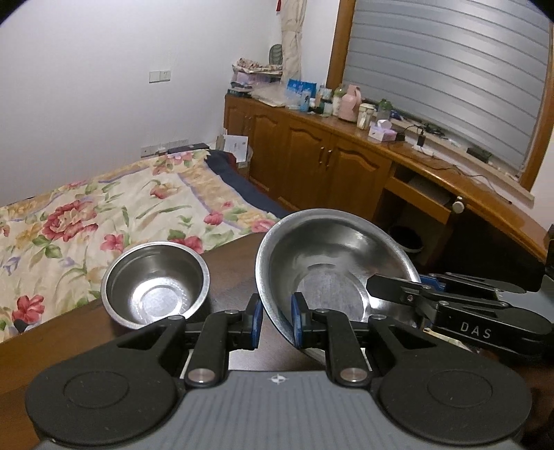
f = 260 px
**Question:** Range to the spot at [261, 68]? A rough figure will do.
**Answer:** 6 ft.

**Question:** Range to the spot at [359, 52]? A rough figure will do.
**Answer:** 5 ft.

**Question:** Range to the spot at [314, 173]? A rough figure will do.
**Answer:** 5 ft.

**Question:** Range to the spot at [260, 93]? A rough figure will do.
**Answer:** 6 ft.

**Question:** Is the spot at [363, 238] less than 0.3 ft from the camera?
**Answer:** No.

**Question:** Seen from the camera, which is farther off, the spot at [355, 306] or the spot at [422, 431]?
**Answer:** The spot at [355, 306].

